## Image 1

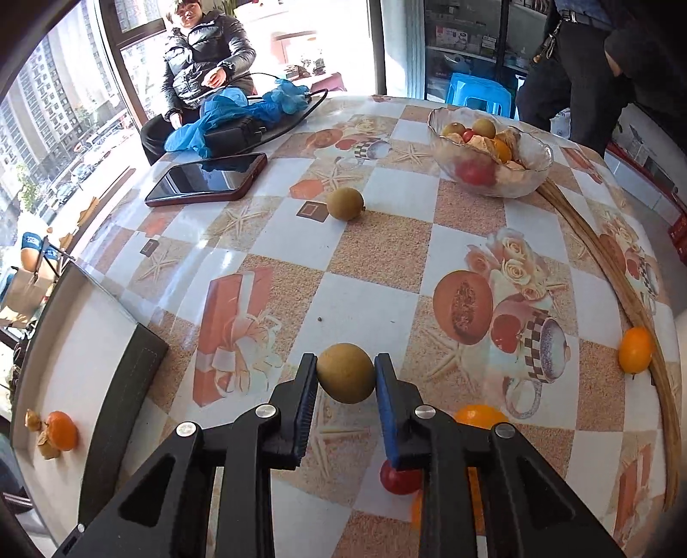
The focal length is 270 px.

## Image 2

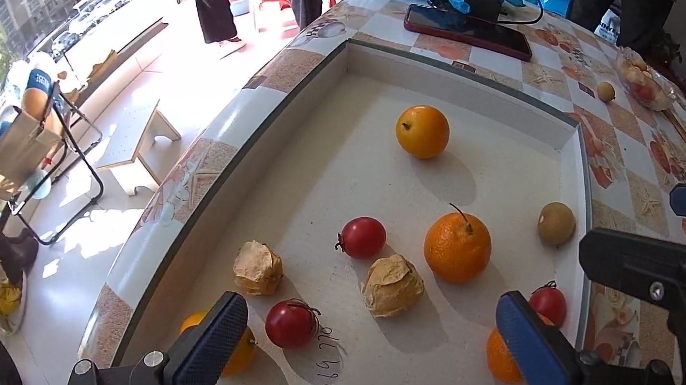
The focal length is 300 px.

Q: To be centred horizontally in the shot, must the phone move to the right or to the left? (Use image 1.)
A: right
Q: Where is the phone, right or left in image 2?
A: right
